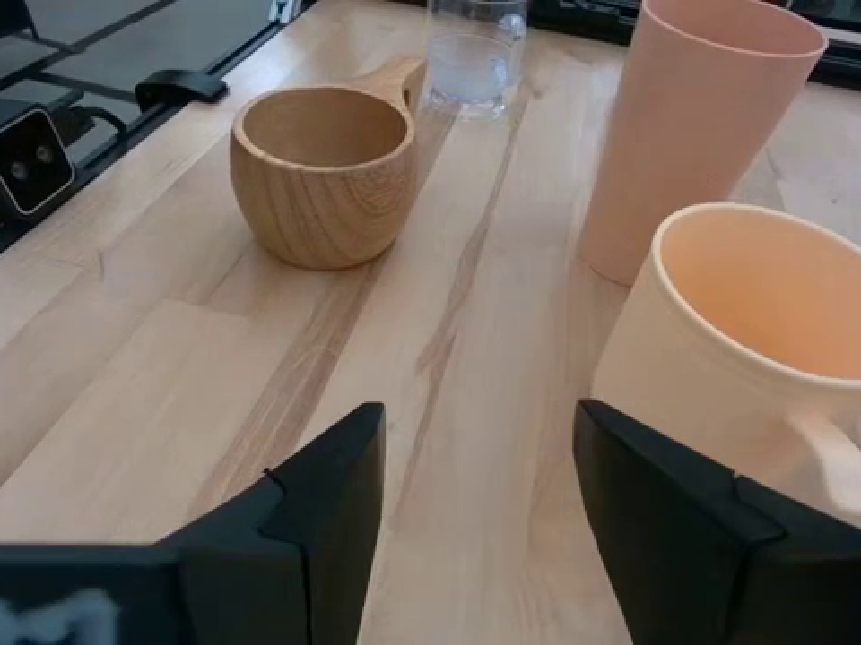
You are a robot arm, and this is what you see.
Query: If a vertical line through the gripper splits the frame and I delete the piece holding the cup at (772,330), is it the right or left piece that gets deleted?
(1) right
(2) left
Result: 1
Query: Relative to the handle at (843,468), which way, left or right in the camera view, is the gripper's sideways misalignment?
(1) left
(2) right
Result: 1
